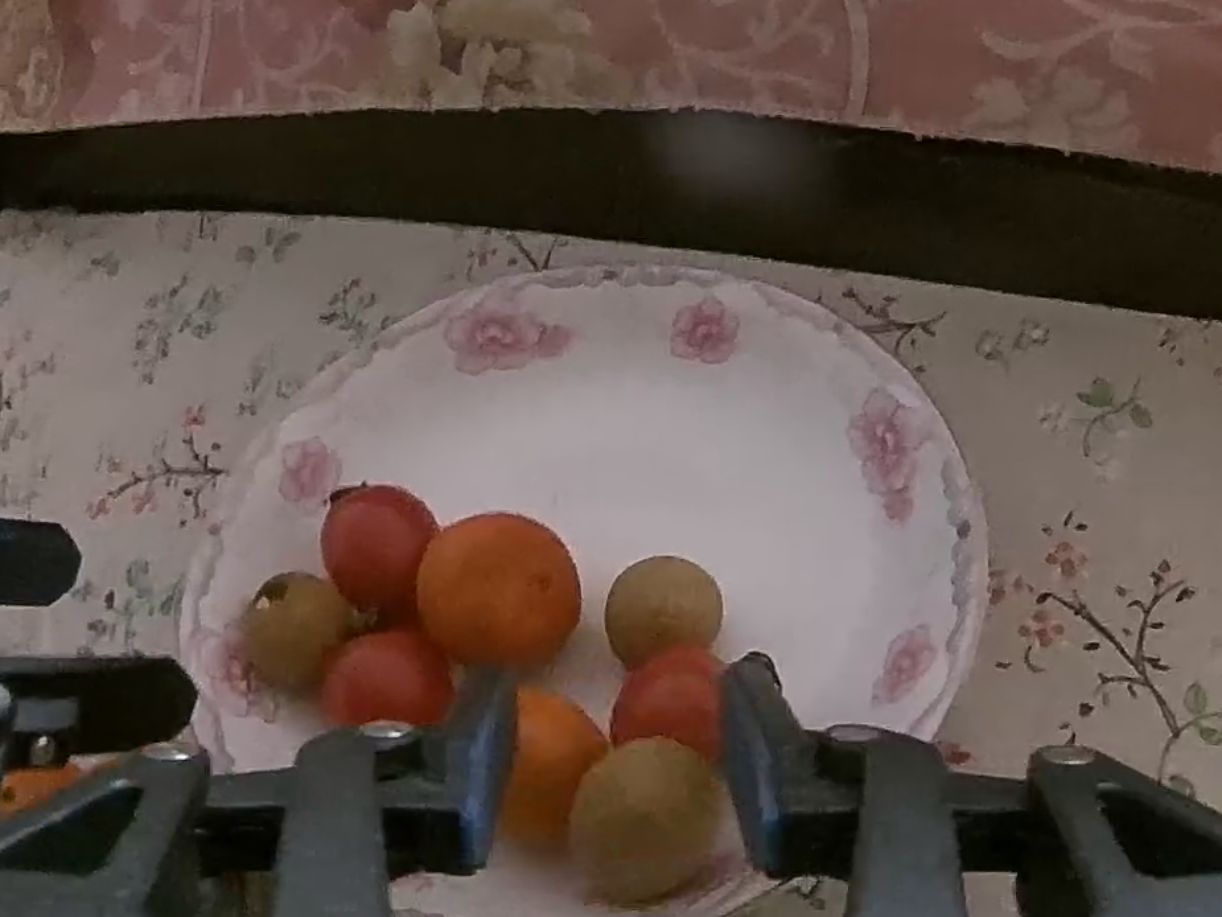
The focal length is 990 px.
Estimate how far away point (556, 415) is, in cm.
27.2
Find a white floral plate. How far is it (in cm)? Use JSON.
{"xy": [688, 412], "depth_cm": 26.4}
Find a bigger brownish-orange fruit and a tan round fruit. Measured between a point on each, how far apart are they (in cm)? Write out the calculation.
Bigger brownish-orange fruit: pixel (498, 591), depth: about 20.8 cm
Tan round fruit: pixel (667, 603), depth: about 20.7 cm
Gap in the image plane: about 3.6 cm
Depth gap = 20.8 - 20.7 = 0.1 cm
Total distance = sqrt(gap in the image plane^2 + depth gap^2) = sqrt(3.6^2 + 0.1^2) = 3.6 cm
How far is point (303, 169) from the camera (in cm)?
35.7
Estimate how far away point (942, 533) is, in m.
0.20
